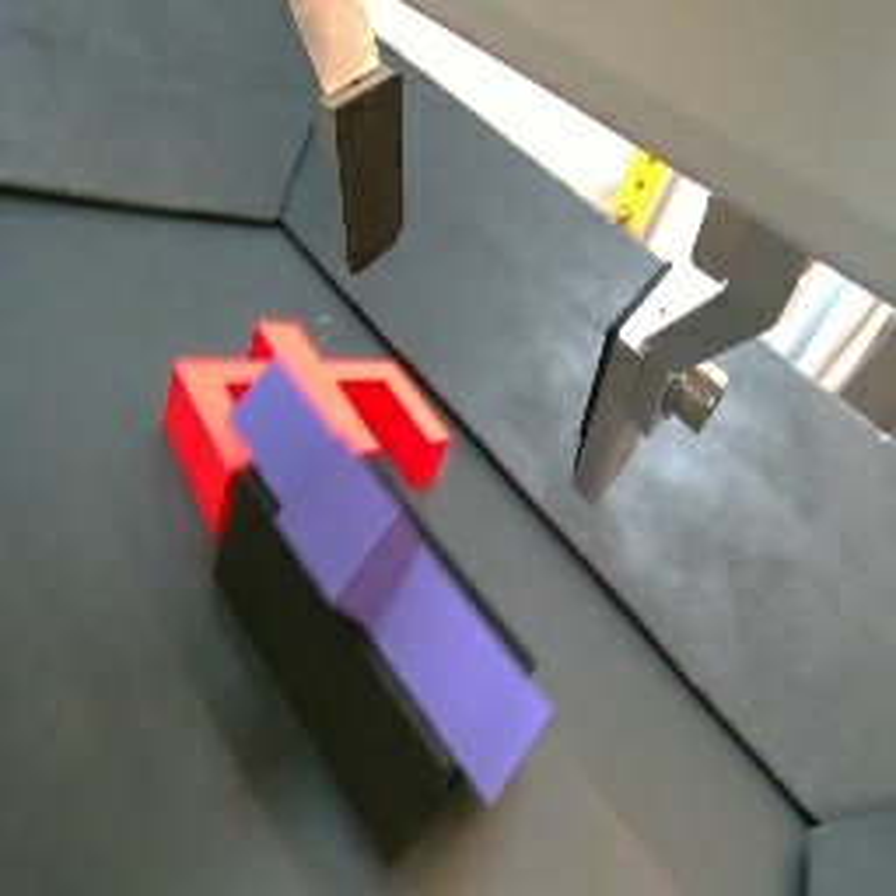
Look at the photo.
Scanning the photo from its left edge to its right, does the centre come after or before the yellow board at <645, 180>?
Before
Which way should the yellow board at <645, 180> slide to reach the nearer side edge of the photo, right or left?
Right
